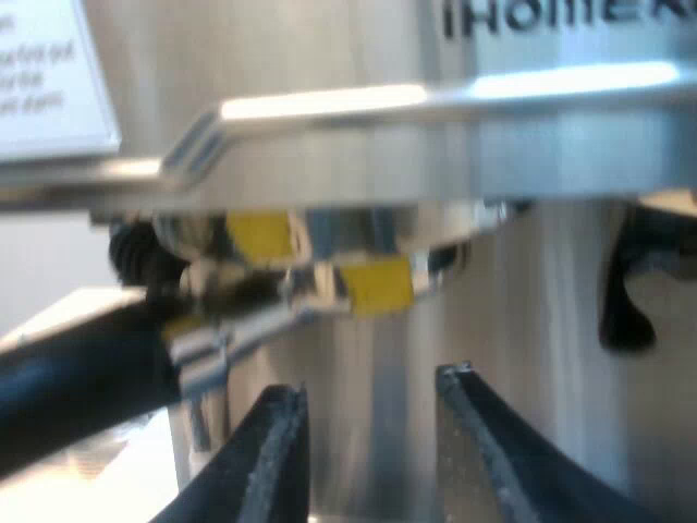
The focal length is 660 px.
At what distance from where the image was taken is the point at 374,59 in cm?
9.2

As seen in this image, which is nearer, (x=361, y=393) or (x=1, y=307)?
(x=361, y=393)

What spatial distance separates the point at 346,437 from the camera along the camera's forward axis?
25.3 cm

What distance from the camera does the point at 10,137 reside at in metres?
0.11

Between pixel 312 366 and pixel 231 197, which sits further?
pixel 312 366

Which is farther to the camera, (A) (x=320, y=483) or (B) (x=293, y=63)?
(A) (x=320, y=483)

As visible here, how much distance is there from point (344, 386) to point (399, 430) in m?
0.03

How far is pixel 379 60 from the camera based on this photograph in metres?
0.09

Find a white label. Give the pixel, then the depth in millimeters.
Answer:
(44, 77), 104 millimeters

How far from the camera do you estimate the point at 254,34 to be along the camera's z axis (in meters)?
0.09

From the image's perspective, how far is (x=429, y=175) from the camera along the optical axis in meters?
0.10

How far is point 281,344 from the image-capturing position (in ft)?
0.80

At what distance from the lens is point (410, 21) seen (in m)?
0.09

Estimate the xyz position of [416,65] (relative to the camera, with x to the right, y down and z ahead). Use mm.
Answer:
(8, -28, 92)

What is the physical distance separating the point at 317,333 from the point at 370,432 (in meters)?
0.04

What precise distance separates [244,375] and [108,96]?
6.48 inches

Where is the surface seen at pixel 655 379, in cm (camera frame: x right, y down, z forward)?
(9.5, 3.4, 21.5)
